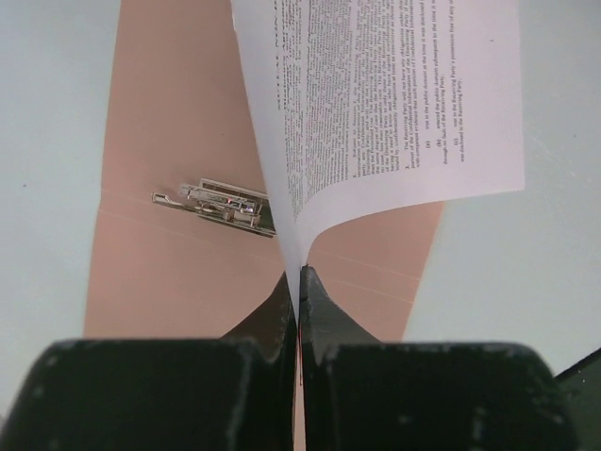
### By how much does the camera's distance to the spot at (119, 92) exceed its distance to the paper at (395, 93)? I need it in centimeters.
6.1

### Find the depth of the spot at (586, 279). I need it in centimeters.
27.1

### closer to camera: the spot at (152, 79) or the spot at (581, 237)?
spot at (581, 237)

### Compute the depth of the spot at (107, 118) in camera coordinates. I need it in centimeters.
33.2

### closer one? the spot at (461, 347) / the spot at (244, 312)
spot at (461, 347)

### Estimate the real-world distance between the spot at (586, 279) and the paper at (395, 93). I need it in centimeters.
19.7

